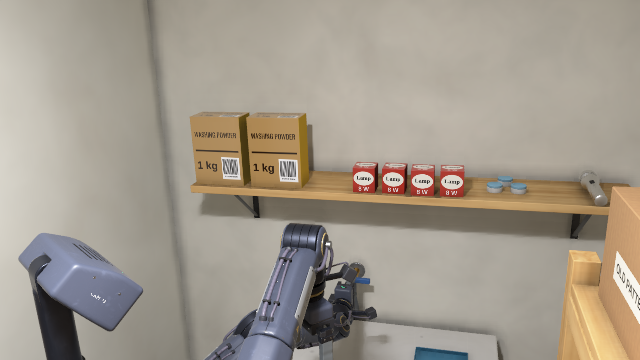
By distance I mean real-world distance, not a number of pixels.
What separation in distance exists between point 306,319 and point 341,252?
0.806 meters

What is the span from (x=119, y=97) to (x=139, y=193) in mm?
302

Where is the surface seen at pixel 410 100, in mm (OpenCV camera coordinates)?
(258, -227, 1556)

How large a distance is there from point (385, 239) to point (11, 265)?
101.7cm

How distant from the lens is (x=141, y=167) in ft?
5.513

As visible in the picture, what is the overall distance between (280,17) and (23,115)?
732mm

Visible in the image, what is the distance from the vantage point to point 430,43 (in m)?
1.496

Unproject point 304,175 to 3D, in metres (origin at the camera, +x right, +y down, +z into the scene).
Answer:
(-0.044, -0.013, 1.546)

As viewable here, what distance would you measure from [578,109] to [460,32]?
37.4cm

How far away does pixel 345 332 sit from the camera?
54.89 inches

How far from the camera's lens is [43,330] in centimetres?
74.0

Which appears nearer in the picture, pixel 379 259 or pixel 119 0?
pixel 119 0

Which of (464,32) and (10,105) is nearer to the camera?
(10,105)

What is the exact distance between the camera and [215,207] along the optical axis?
1827 millimetres

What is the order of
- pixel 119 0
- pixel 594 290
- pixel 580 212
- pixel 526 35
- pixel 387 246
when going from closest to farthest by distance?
pixel 594 290, pixel 580 212, pixel 526 35, pixel 119 0, pixel 387 246

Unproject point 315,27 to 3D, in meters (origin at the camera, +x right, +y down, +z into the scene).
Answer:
(-0.013, -0.437, 1.563)

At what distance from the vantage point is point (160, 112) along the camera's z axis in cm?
177.1

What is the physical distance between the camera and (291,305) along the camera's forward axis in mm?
834

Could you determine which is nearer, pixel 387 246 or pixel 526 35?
pixel 526 35

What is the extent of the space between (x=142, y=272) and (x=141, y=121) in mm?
471

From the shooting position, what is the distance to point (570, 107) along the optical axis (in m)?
1.454

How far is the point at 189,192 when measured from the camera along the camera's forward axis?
6.020ft

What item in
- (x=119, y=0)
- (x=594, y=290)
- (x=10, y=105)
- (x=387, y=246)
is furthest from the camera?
(x=387, y=246)
